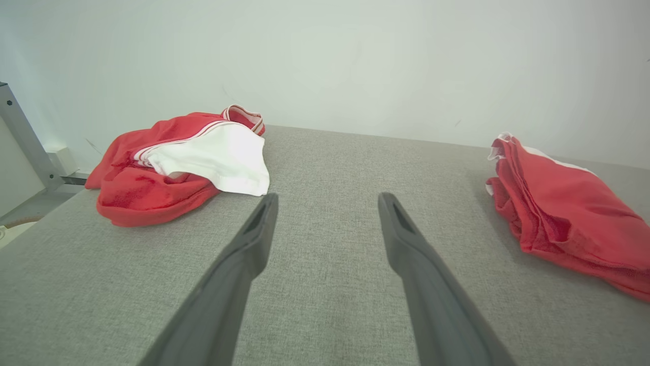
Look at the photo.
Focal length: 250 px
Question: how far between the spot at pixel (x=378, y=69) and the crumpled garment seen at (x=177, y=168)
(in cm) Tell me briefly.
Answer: About 49.4 centimeters.

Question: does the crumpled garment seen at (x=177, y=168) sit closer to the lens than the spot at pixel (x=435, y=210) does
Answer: Yes

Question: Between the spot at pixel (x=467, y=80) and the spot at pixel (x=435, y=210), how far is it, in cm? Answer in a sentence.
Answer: It comes to 44.7 centimeters.

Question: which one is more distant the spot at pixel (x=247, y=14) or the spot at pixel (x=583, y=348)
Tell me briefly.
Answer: Looks like the spot at pixel (x=247, y=14).

